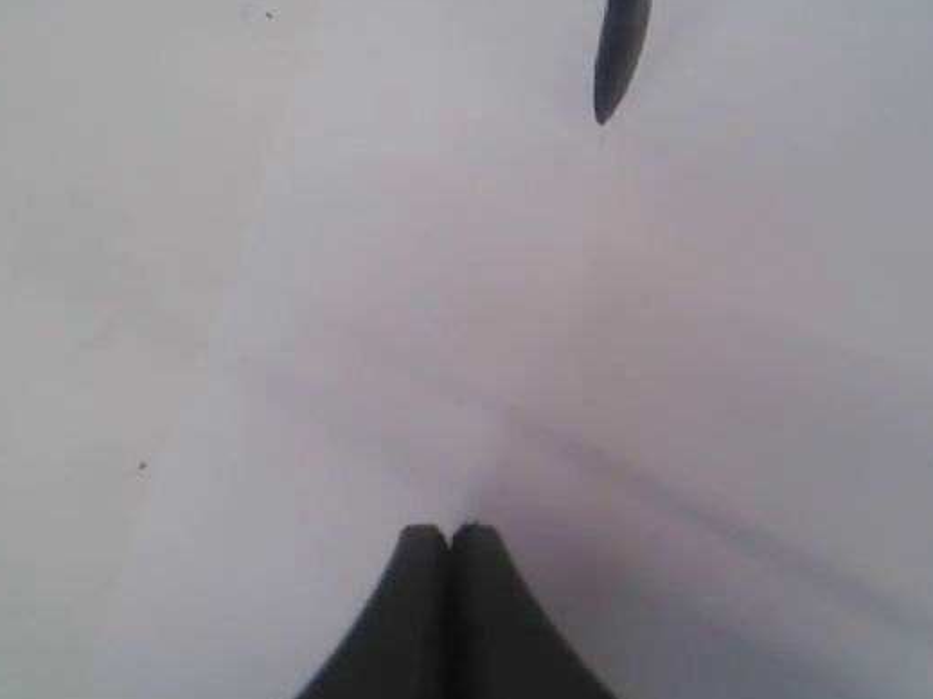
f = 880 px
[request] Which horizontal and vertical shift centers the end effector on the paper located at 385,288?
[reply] left by 11 millimeters and up by 27 millimeters
